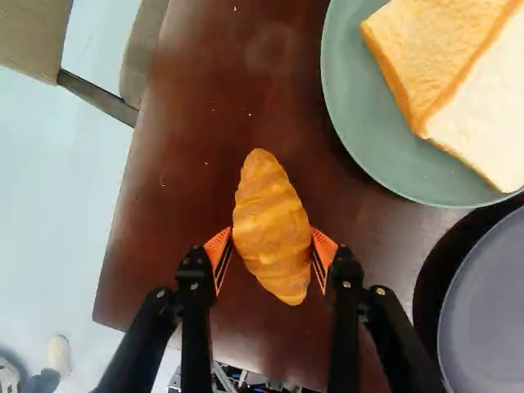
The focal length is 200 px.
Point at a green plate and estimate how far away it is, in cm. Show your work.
Location: (404, 163)
Edges: (326, 16), (454, 207)
Span in pixels = √((454 − 326)² + (207 − 16)²) = 230 px
Physical span ≈ 20.1 cm
Distance = focal length × physical span ÷ span in pixels = 200 × 20.1 ÷ 230 = 17.5 cm
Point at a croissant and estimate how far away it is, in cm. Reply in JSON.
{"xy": [272, 231], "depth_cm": 15.2}
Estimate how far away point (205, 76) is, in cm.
18.2
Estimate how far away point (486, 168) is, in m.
0.16
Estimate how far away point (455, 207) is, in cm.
17.5
